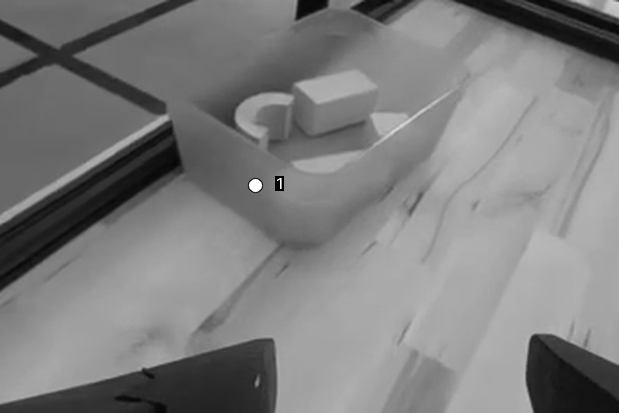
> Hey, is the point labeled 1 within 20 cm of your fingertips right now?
no
